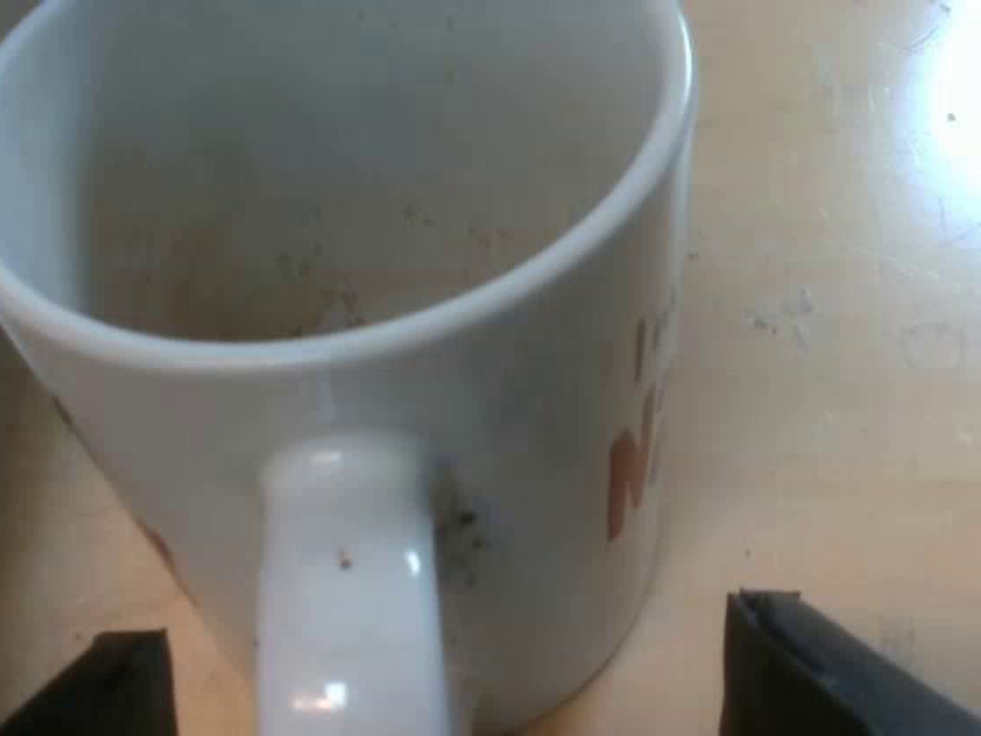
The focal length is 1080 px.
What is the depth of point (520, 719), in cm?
16.7
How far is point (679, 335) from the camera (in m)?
0.21
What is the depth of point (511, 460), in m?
0.12
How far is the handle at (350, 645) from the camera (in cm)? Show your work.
True span ≈ 1.6 cm
Edges: (259, 652), (441, 640)
Span in pixels = √((441 - 259)² + (652 - 640)²) = 182 px
Distance from the camera = focal length · true span / span in pixels = 1080 · 1.6 / 182 = 9.5 cm
